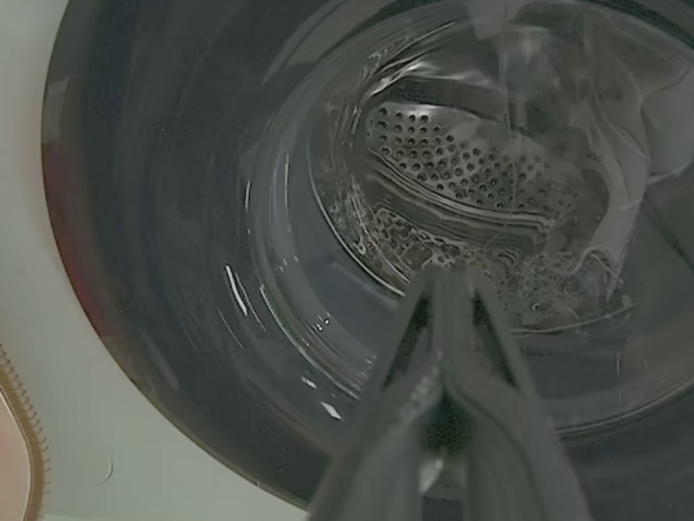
Q: So which is further, point (154, 68) or point (565, 272)?
[A] point (565, 272)
[B] point (154, 68)
A: A
Q: Range to point (606, 183)?
[A] 24 centimeters
[B] 37 centimeters
A: B
Q: Need depth of point (661, 215) from the camera.
[A] 73 centimeters
[B] 36 centimeters
[C] 52 centimeters
A: B
Q: How far into the scene is point (165, 180), counting from the camera?
[A] 8 centimeters
[B] 18 centimeters
[C] 36 centimeters
A: C
Q: What's the distance from my viewpoint to point (478, 114)?
[A] 37 centimeters
[B] 25 centimeters
A: A
Q: What's the camera depth reading for point (573, 279)?
[A] 41 centimeters
[B] 91 centimeters
A: A
